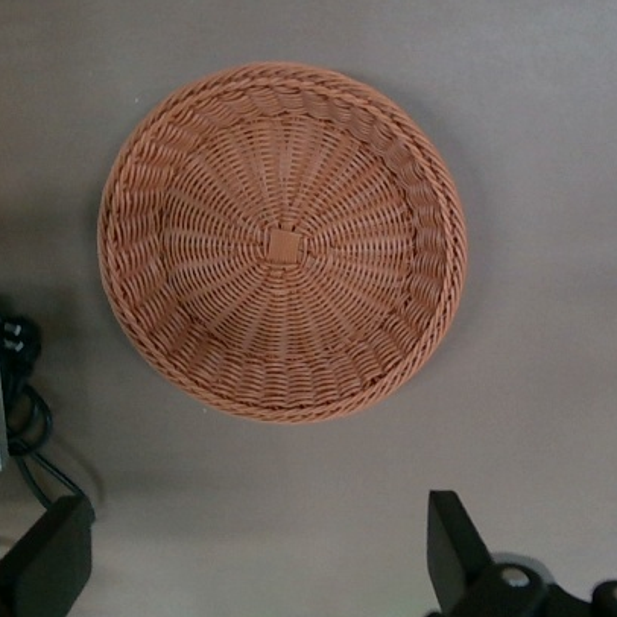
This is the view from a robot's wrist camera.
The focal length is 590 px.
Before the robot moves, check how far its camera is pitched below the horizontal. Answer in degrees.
70 deg
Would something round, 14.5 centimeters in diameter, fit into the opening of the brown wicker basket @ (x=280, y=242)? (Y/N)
Y
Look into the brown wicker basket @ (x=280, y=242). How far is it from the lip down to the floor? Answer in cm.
4.7 centimeters
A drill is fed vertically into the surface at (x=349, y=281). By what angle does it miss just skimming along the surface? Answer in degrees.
88 deg
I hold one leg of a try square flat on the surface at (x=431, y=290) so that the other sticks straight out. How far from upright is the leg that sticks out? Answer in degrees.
57 deg
